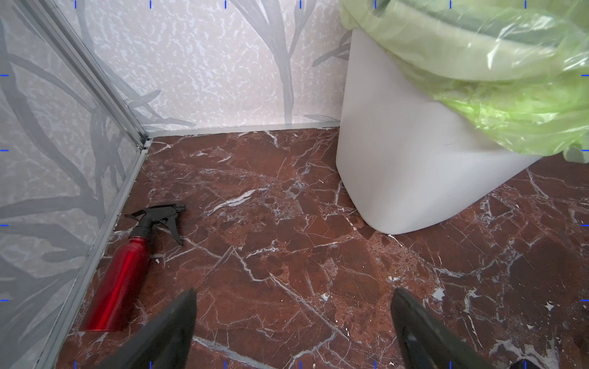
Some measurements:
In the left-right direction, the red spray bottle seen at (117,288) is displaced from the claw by 0.243 m left.
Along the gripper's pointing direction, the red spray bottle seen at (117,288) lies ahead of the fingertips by 0.139 m.
